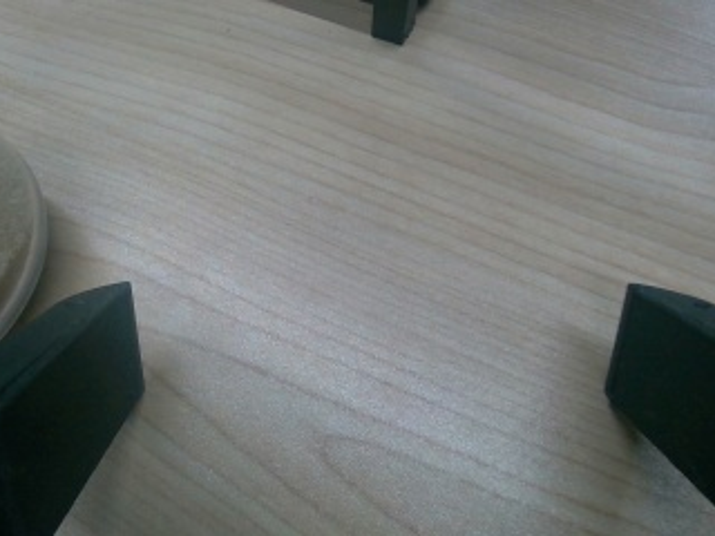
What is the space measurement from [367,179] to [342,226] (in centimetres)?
2.1

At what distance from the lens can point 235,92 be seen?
18.1cm

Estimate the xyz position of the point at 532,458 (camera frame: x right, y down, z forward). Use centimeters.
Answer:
(4.5, 4.9, 12.7)

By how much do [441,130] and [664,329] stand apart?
11.1cm

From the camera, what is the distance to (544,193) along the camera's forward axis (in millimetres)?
166

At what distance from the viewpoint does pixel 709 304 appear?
8.6cm

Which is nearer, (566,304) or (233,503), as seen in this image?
(233,503)

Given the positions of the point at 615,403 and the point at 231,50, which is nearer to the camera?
the point at 615,403

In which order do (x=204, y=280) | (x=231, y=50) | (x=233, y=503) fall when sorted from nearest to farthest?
(x=233, y=503)
(x=204, y=280)
(x=231, y=50)

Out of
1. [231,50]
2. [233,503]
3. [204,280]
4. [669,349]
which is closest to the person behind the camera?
[669,349]

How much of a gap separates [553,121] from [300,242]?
104 mm

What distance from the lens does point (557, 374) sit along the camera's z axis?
13.7cm

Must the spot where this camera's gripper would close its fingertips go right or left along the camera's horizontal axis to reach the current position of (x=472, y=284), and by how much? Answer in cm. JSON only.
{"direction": "right", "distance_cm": 3.2}

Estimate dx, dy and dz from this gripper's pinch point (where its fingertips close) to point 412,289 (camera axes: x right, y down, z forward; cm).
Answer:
(1.4, 0.0, 3.5)

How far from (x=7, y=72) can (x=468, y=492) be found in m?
0.219

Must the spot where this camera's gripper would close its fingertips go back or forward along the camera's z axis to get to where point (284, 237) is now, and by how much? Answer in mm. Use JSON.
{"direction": "forward", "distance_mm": 40}

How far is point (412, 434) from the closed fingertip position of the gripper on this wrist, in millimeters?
42

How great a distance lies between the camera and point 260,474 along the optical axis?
0.121m

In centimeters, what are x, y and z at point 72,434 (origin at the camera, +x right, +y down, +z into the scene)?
(-4.3, 2.5, 7.1)

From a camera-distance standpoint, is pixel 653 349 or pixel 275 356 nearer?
pixel 653 349

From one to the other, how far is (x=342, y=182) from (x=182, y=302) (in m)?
0.065

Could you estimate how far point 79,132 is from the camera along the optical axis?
0.554ft

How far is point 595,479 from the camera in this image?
0.125 metres

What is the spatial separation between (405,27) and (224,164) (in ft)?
0.299

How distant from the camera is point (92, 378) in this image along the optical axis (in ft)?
0.247

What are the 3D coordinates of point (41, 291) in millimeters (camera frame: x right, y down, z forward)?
(-95, 7, 141)

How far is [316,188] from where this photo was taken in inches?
6.40
